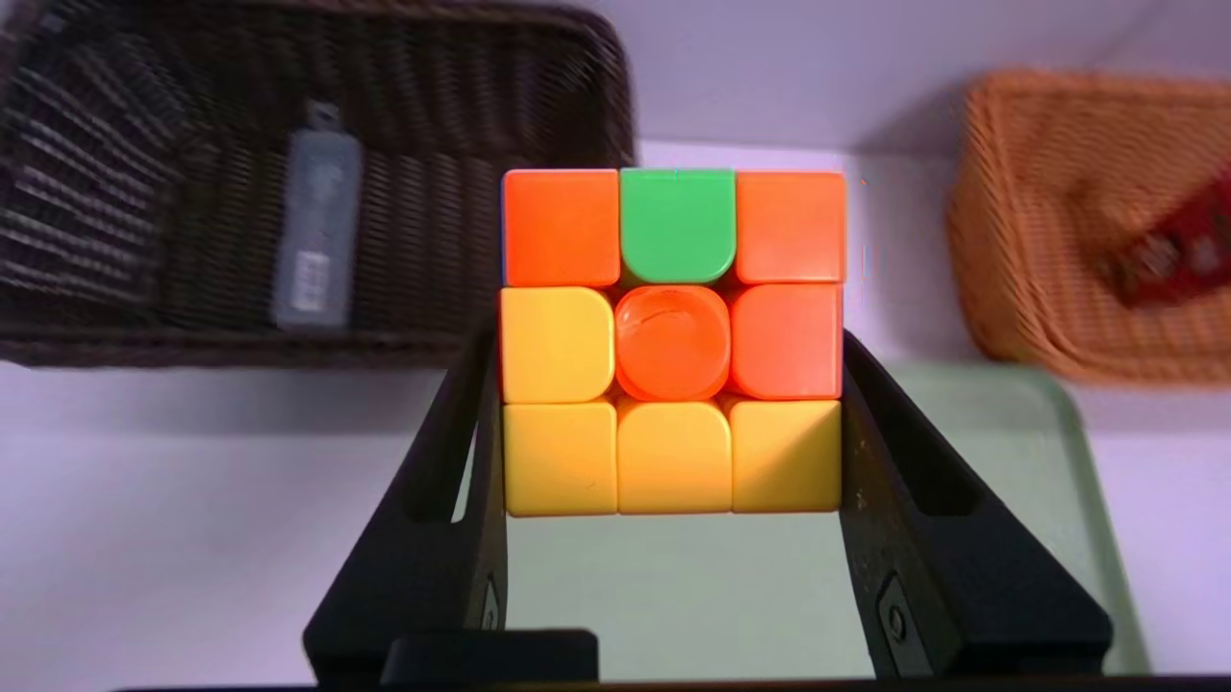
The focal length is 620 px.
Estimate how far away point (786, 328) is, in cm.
11.2
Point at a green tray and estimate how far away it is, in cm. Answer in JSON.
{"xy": [712, 599], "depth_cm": 33.5}
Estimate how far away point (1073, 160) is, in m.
0.421
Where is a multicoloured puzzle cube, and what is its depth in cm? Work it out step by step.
Location: (677, 265)
Opposite edges: (671, 170), (676, 513)
Size in pixels = √((676 − 671)² + (513 − 170)²) = 343 px
Actual size ≈ 6.2 cm
Distance from the camera = focal length × actual size ÷ size in pixels = 620 × 6.2 ÷ 343 = 11.2 cm
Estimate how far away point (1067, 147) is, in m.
0.412
